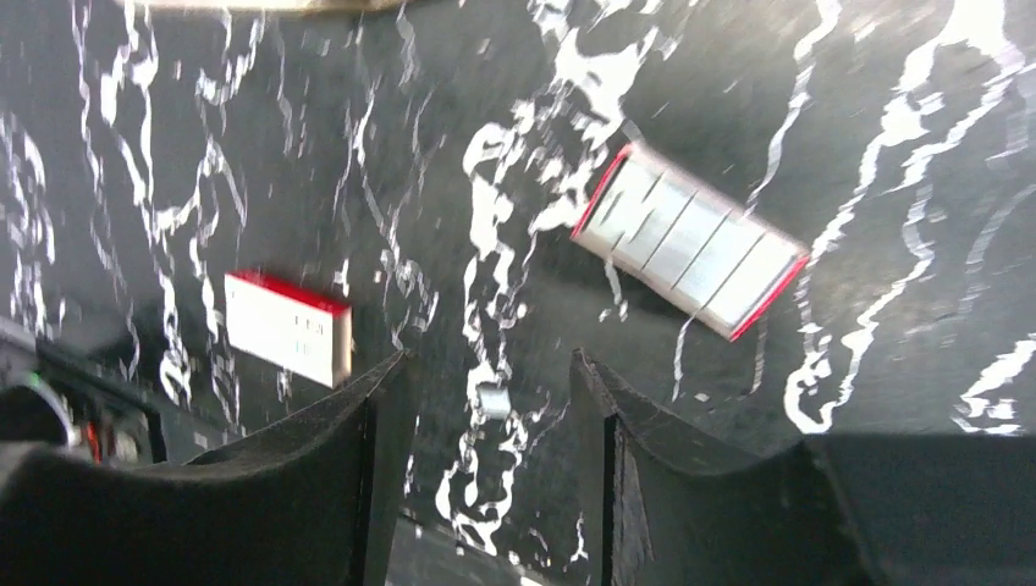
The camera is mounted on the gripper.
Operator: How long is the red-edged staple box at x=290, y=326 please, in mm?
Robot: Approximately 70 millimetres
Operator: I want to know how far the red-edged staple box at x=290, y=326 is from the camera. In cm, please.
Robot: Approximately 25.9 centimetres
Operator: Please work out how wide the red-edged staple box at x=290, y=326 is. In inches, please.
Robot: Approximately 1.7 inches
